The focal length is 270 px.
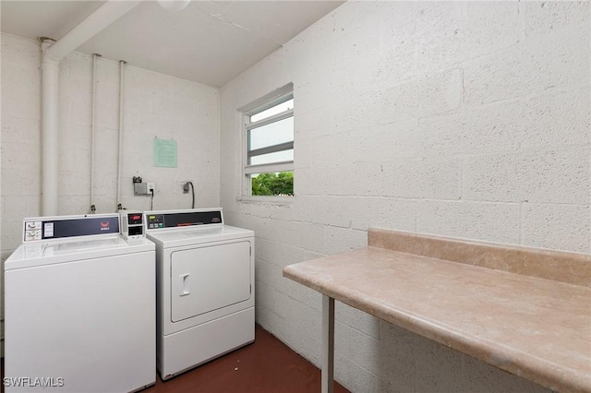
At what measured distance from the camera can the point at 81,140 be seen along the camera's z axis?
90.4 inches

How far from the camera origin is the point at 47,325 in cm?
143

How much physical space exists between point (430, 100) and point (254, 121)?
182 centimetres

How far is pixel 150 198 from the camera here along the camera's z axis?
8.67 ft

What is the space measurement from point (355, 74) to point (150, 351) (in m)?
2.21

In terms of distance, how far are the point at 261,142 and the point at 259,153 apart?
4.4 inches

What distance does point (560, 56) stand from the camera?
98 cm

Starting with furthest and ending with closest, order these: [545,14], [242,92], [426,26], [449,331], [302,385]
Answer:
[242,92], [302,385], [426,26], [545,14], [449,331]

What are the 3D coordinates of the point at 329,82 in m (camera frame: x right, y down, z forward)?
(0.23, -0.77, 1.79)

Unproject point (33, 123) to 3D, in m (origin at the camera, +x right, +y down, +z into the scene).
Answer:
(-2.07, -0.58, 2.10)

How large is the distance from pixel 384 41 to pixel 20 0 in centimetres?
225

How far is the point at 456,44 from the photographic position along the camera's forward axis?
123 cm

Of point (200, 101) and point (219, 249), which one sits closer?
point (219, 249)

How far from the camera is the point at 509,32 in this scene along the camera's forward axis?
1.08 meters

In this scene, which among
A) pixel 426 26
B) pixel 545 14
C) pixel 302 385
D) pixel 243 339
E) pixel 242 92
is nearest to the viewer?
pixel 545 14

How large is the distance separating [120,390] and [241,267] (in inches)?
40.3

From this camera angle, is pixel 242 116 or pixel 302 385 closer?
pixel 302 385

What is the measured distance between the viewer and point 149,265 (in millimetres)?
1732

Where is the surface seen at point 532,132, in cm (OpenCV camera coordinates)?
(92, -25, 103)

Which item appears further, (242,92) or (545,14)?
(242,92)

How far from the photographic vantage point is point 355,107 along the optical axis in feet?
5.36

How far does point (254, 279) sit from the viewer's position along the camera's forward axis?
230 centimetres

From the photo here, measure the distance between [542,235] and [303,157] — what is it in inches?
55.0
